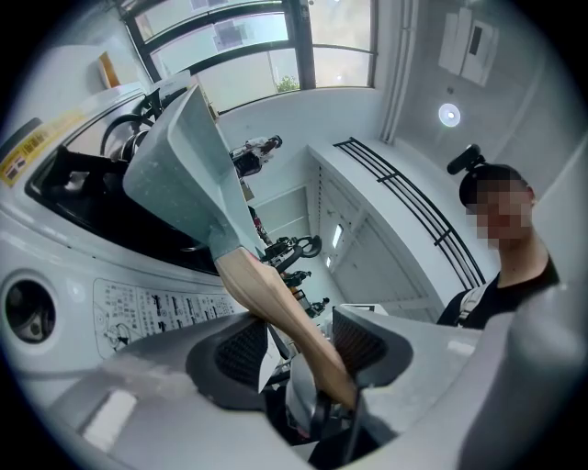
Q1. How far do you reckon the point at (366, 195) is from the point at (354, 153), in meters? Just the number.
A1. 1.49

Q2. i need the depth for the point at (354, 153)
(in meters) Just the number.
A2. 2.92

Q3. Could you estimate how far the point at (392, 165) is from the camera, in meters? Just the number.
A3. 2.65

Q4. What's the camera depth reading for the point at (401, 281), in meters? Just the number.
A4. 2.25

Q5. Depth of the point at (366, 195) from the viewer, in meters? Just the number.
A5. 2.20

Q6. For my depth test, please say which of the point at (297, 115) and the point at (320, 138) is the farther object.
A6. point at (320, 138)

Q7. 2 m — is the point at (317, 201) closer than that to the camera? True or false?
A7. False

